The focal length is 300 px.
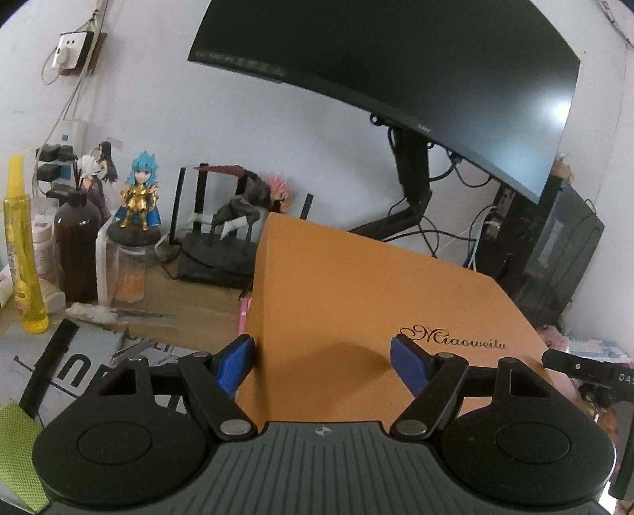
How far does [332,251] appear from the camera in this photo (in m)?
0.211

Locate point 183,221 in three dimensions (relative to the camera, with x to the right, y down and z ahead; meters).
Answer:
(-0.286, -0.100, 0.542)

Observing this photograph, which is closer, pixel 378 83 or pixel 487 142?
pixel 378 83

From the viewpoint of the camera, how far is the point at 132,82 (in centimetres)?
39.8

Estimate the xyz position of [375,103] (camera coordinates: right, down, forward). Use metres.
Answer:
(0.058, -0.194, 0.301)

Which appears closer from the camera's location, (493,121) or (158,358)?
(158,358)

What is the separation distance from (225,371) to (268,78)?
30.1 cm

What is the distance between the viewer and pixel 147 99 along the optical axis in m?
0.426

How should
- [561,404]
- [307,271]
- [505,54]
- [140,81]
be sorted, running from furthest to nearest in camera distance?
[140,81], [505,54], [307,271], [561,404]

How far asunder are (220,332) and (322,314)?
27.4cm

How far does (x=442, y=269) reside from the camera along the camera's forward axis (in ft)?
0.841

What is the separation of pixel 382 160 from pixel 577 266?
26.43 inches

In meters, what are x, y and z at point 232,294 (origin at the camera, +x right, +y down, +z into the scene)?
(-0.152, 0.038, 0.467)

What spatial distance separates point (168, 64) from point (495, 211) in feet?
2.734

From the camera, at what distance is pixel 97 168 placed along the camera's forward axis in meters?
0.270

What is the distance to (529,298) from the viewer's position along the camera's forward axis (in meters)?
0.647

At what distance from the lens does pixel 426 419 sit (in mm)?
62

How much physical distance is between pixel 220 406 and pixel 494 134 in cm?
45.8

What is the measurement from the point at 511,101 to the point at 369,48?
0.238 meters

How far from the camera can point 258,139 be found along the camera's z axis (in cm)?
51.9

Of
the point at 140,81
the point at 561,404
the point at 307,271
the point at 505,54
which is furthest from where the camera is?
the point at 140,81

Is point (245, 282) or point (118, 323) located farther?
point (245, 282)

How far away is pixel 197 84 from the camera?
1.439 feet
